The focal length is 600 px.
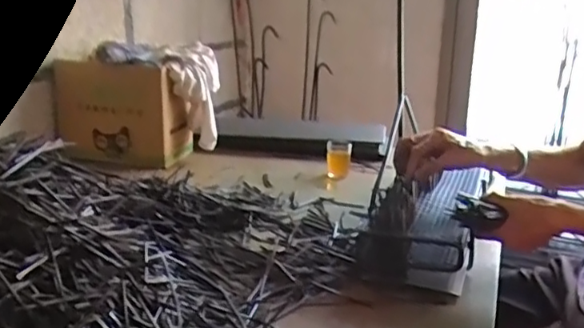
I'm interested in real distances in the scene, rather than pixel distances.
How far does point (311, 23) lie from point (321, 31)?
0.145 ft

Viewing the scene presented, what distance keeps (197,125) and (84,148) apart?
282 millimetres

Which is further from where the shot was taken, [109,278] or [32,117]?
[32,117]

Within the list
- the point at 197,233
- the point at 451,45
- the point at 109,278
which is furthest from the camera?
the point at 451,45

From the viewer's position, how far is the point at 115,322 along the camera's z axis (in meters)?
0.598

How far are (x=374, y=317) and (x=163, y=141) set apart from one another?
2.706ft

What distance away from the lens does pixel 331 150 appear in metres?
1.405

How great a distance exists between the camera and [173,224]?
3.209 ft

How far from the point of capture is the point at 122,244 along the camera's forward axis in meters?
0.661

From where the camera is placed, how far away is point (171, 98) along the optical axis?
1.439m

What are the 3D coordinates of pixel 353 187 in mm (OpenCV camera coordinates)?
(145, 56, 1415)

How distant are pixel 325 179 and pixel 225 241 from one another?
43.9 centimetres

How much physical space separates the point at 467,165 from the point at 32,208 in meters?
0.635

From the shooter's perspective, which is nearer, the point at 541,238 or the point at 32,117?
the point at 541,238

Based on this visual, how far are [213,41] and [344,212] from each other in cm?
130.5

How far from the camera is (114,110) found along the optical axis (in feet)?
4.767

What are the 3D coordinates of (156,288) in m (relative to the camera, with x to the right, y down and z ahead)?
(-0.147, 0.135, 0.650)

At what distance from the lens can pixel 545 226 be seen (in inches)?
31.27

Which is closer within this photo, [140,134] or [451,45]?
[140,134]

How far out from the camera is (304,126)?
6.987ft

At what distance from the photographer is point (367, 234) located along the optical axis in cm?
92.3

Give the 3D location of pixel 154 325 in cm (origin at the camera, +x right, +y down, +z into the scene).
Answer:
(-14.0, 16.4, 61.1)

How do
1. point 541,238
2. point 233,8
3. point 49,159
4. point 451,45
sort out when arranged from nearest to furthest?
point 49,159 → point 541,238 → point 233,8 → point 451,45
